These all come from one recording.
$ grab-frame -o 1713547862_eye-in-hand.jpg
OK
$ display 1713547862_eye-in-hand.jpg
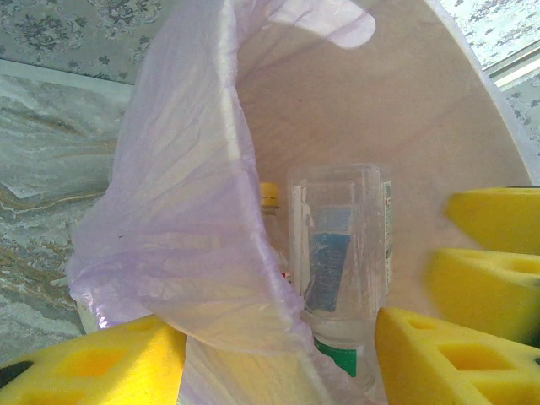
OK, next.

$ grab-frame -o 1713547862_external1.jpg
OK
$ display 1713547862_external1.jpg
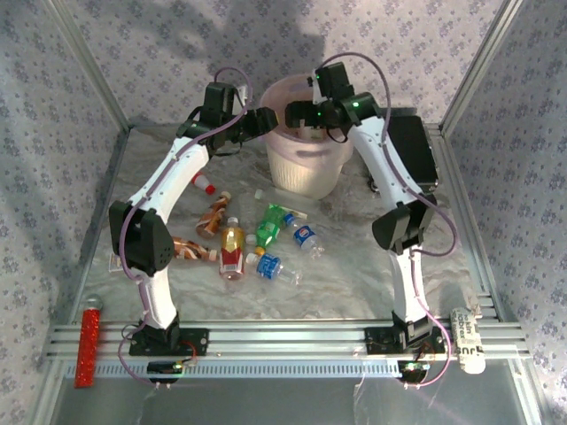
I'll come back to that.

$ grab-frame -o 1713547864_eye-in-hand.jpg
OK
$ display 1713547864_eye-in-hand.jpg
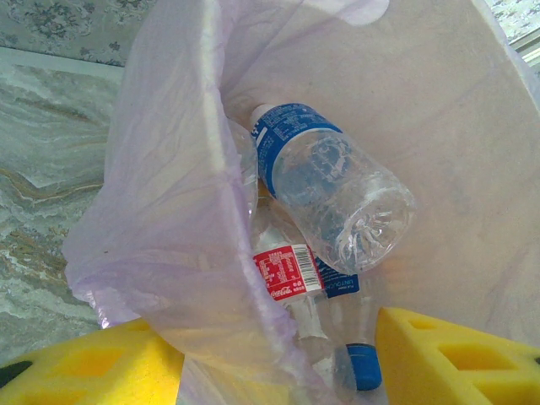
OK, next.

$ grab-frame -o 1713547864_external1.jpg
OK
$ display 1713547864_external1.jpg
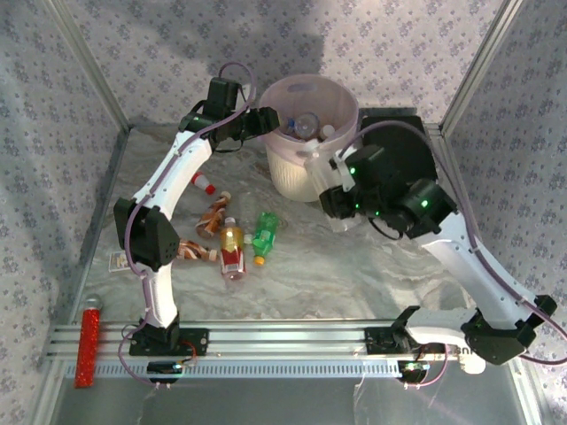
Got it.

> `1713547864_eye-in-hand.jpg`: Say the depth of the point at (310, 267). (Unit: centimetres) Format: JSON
{"result_cm": 21.5}
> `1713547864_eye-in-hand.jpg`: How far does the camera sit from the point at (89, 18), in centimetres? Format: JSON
{"result_cm": 32.1}
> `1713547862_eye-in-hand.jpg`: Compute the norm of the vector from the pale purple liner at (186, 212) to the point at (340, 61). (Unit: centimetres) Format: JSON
{"result_cm": 20.3}
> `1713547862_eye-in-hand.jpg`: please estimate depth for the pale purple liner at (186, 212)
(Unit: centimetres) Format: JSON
{"result_cm": 8.2}
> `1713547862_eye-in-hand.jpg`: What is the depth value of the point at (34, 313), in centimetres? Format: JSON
{"result_cm": 27.3}
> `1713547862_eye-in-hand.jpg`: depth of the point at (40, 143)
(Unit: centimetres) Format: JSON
{"result_cm": 31.5}
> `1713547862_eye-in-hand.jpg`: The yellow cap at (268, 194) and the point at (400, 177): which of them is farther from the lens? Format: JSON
{"result": "point at (400, 177)"}
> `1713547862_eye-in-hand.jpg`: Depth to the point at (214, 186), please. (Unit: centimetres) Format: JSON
{"result_cm": 7.7}
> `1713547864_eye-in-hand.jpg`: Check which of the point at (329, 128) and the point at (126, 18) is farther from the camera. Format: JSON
{"result": "point at (126, 18)"}
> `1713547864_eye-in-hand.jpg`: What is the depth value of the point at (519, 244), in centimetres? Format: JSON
{"result_cm": 22.8}
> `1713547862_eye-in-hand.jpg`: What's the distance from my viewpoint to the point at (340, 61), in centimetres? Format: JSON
{"result_cm": 24.1}
